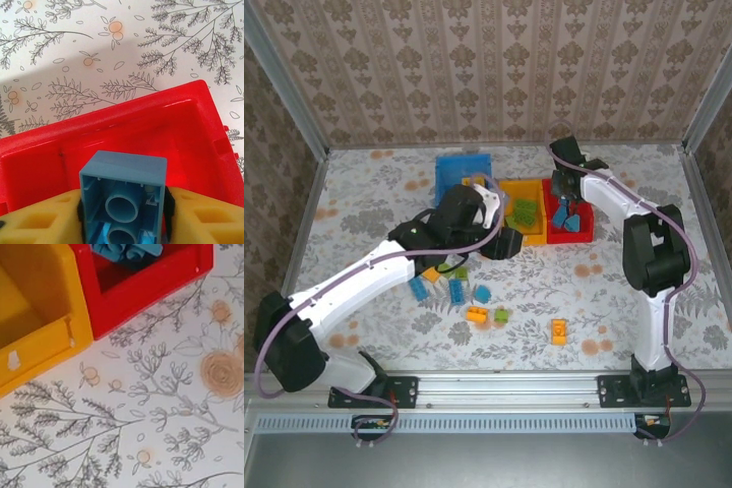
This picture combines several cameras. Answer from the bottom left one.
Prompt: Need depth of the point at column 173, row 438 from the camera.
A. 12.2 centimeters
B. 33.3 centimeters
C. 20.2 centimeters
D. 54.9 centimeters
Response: B

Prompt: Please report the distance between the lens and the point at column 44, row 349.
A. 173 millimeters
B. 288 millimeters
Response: B

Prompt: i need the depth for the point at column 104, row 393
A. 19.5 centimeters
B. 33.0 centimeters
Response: B

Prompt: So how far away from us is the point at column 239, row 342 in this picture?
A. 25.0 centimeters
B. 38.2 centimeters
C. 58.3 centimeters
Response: B

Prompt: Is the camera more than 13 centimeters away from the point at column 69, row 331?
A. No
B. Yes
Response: B

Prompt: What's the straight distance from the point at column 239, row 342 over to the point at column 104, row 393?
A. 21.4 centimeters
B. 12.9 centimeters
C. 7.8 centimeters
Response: B

